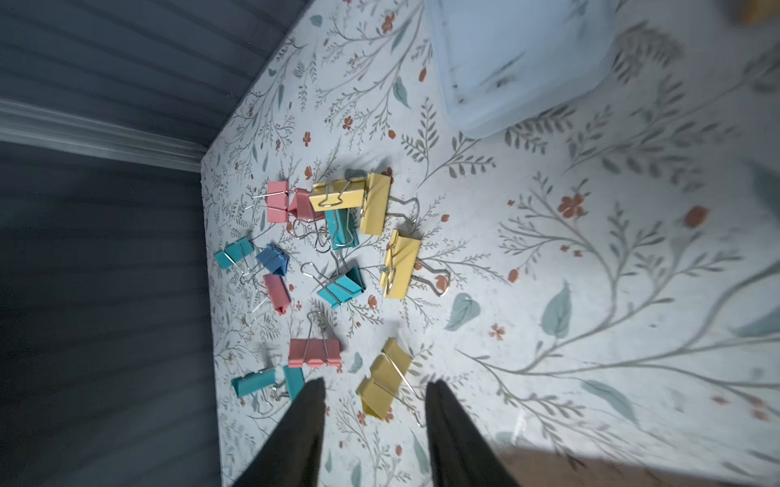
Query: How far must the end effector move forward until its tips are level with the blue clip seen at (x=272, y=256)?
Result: 260 millimetres.
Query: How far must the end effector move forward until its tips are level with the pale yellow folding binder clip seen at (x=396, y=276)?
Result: 127 millimetres.
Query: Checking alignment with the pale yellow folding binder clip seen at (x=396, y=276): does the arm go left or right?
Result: Right.
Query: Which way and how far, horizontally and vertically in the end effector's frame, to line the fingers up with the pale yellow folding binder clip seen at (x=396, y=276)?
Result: 14 millimetres to the right, 40 millimetres down.
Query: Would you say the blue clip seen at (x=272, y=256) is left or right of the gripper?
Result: Left.
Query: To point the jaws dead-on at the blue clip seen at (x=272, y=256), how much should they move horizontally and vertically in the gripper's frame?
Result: 147 millimetres to the left, 99 millimetres down.
